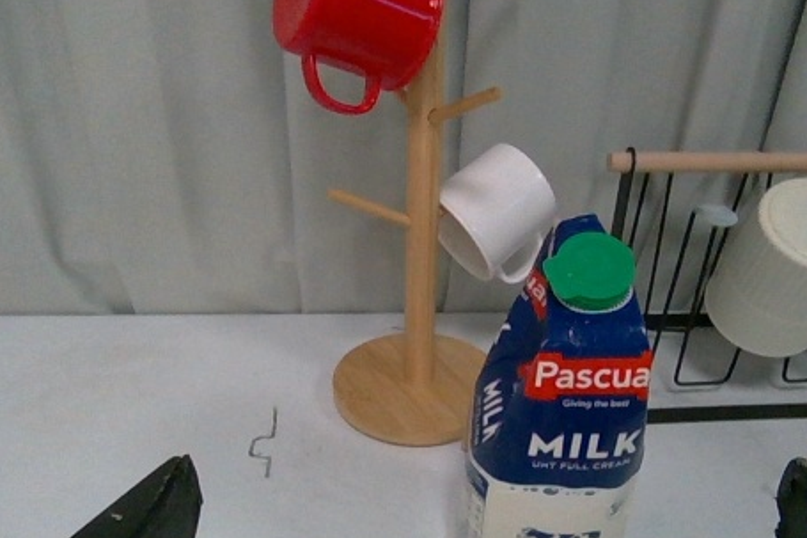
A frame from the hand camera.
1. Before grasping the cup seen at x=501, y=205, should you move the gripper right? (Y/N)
Y
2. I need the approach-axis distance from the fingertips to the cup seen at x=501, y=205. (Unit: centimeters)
35
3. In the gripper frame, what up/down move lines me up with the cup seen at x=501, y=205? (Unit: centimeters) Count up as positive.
-10
